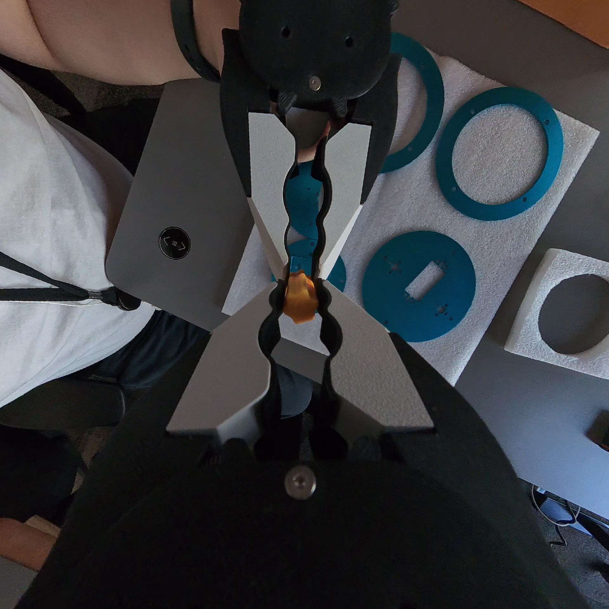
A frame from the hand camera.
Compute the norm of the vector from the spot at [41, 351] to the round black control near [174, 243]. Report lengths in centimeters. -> 16.2 cm
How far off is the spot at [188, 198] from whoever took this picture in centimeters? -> 27.2 cm
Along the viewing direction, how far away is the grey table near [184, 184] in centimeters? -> 26.9 cm
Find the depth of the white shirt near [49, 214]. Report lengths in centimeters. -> 23.2 cm
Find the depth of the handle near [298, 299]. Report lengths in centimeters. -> 12.0 cm
